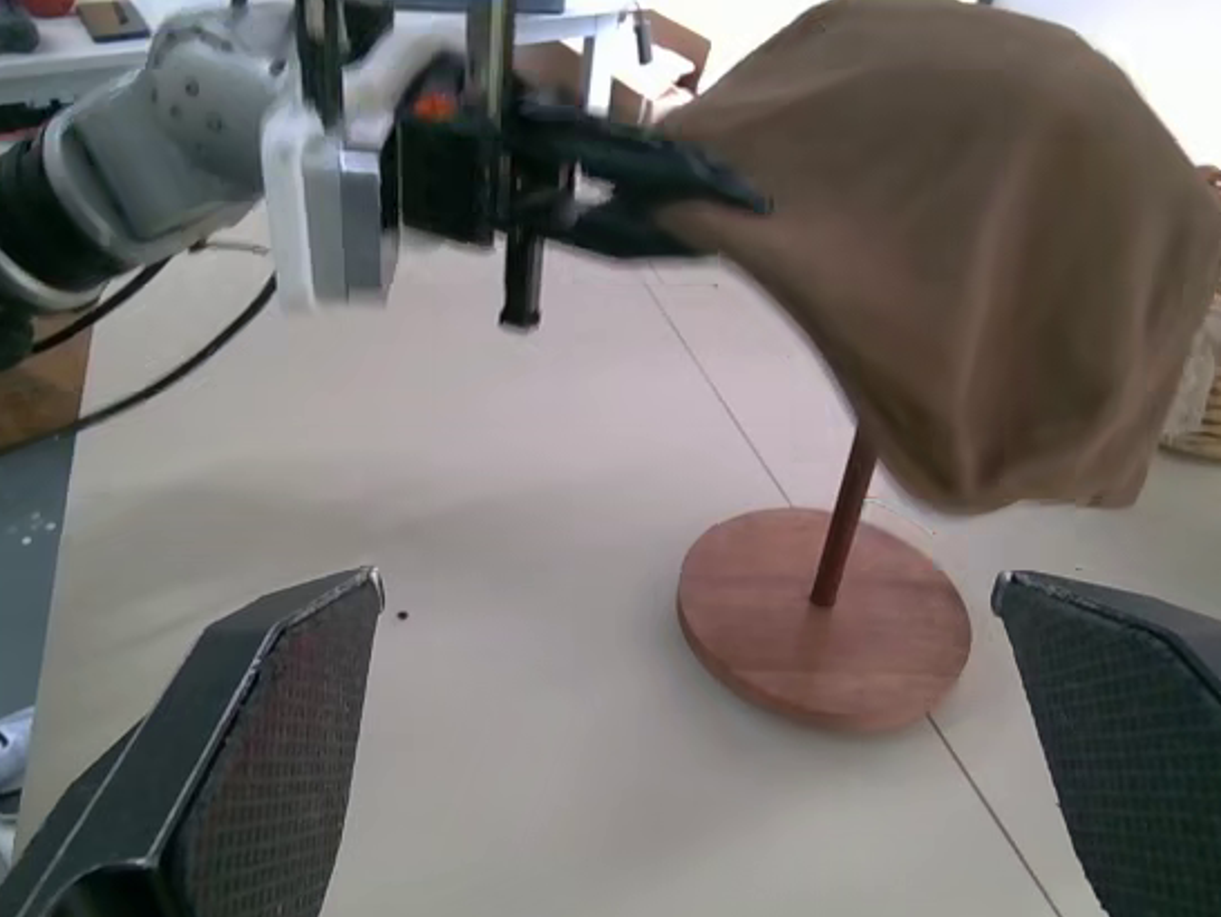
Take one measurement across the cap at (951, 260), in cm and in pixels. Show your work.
Physical span ≈ 13.1 cm
Edges: (830, 372), (1138, 89)
Span in pixels = √((1138 - 830)² + (372 - 89)²) = 418 px
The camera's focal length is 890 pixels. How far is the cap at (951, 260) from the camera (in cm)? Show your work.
Depth = focal length · physical span / span in pixels = 890 · 13.1 / 418 = 27.9 cm
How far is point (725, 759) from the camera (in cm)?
37.5
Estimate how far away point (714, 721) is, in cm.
38.9
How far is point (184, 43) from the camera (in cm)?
29.5
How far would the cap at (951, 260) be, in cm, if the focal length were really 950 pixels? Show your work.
Depth = focal length · physical span / span in pixels = 950 · 13.1 / 418 = 29.8 cm
